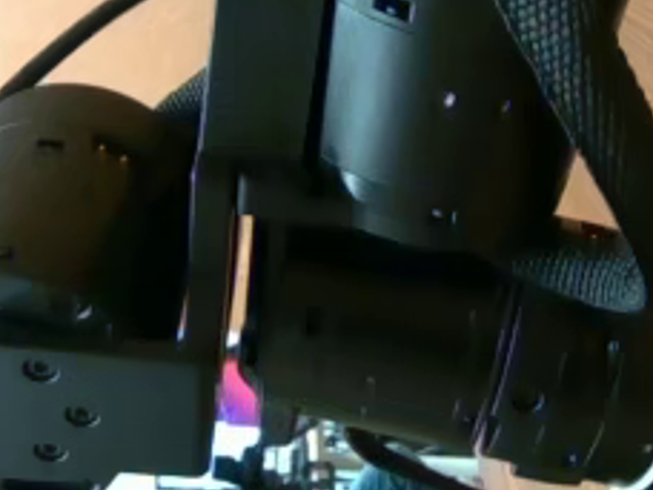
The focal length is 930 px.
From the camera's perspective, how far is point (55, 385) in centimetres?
16.9

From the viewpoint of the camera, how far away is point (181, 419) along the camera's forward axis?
174 millimetres

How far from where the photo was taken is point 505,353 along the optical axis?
0.585ft

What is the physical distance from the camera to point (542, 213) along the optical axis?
17.0cm

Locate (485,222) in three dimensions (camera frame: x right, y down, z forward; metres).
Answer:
(0.028, -0.004, 0.159)

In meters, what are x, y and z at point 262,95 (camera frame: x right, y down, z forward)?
(-0.010, -0.024, 0.153)

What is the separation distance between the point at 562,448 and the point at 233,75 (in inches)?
3.85

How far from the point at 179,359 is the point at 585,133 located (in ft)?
0.263

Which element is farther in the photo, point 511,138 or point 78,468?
point 78,468

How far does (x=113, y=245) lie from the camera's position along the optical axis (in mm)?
179

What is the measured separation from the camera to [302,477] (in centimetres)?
289.7

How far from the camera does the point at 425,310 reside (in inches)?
7.05

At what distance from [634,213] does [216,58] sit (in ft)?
0.249

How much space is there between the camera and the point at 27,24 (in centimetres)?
85.0

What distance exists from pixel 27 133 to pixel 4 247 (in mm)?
37

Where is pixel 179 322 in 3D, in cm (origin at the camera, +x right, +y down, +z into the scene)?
(-2.9, 1.5, 18.6)

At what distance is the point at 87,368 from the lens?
0.167 metres

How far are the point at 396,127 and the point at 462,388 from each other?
0.060 metres
